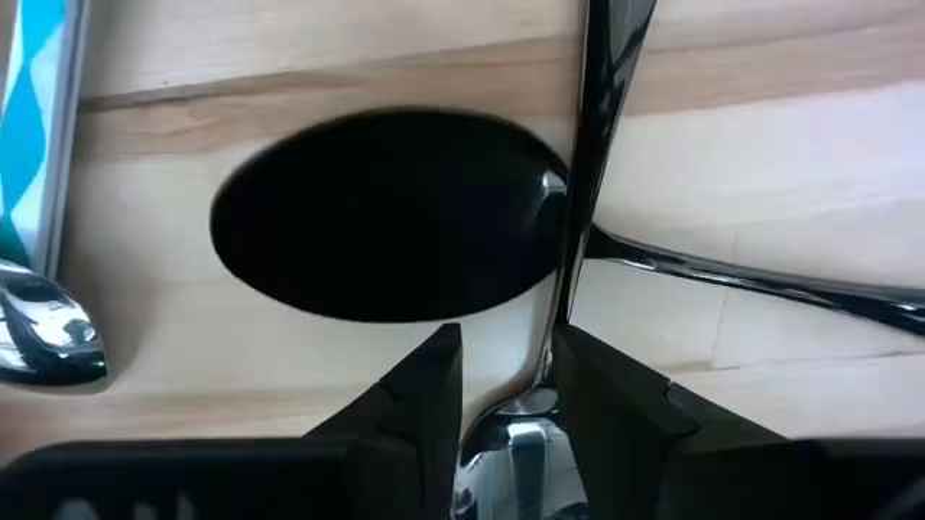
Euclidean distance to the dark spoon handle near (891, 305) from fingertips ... 92 millimeters
